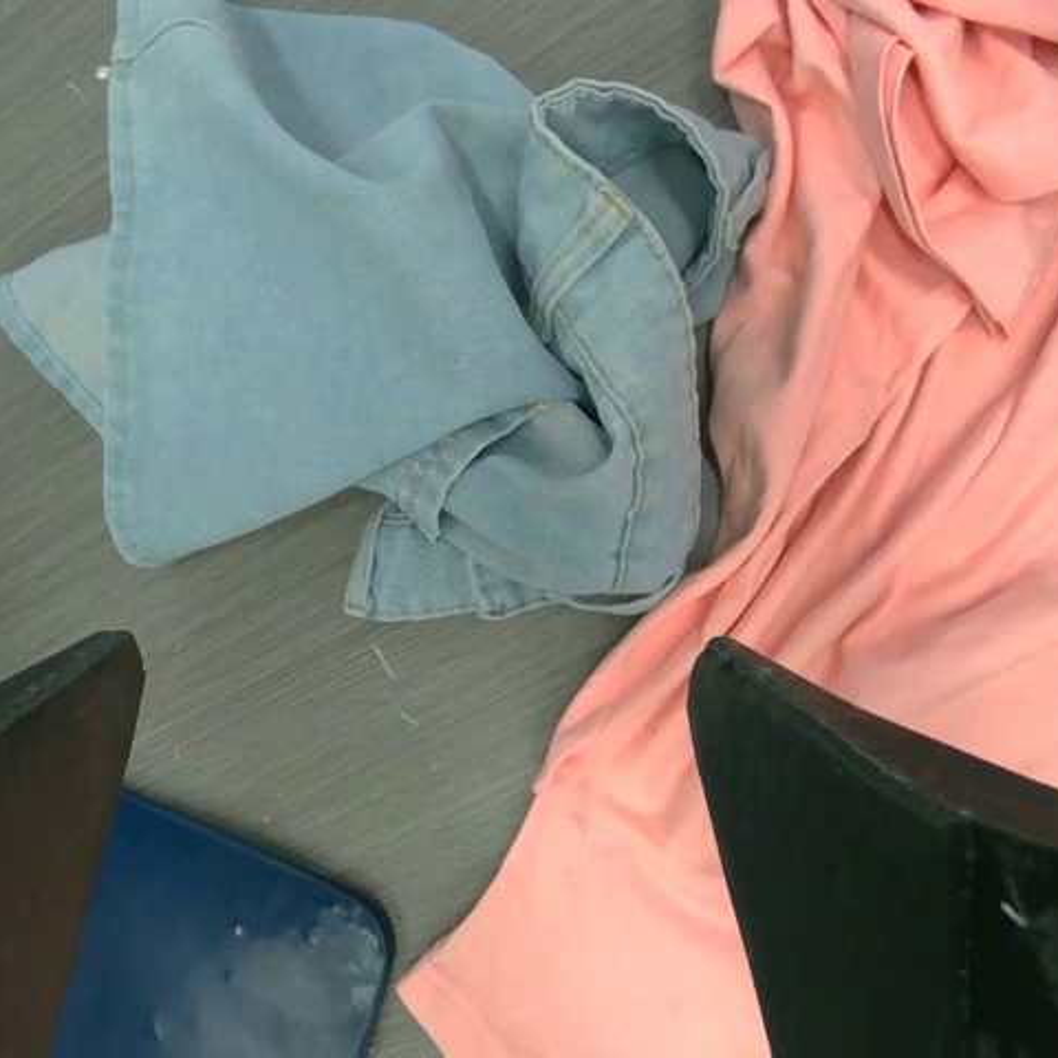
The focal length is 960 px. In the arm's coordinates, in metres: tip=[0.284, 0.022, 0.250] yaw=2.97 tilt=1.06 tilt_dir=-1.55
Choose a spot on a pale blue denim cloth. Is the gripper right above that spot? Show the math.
Pale blue denim cloth: at (393, 292)
Where the gripper would land: (595, 675)
Error right in the picture ≈ -0.053 m
Error up in the picture ≈ 0.123 m
Picture right, in the arm's axes = (cos(yaw), sin(yaw)) = (cos(2.97), sin(2.97)) = (-0.985, 0.171)
Picture up, in the arm's axes = (-sin(yaw), cos(yaw)) = (-0.171, -0.985)
Move = error right · picture right + error up · picture up = -0.053 · (-0.985, 0.171) + 0.123 · (-0.171, -0.985) = (0.031, -0.130) m
Target = tip + move = (0.284, 0.022) + (0.031, -0.130) = (0.315, -0.108) m
Distance to move = √(0.031² + (-0.130)²) = 0.134 m
Lined up (within 0.02 m)? 0.134 ≥ 0.02, so no
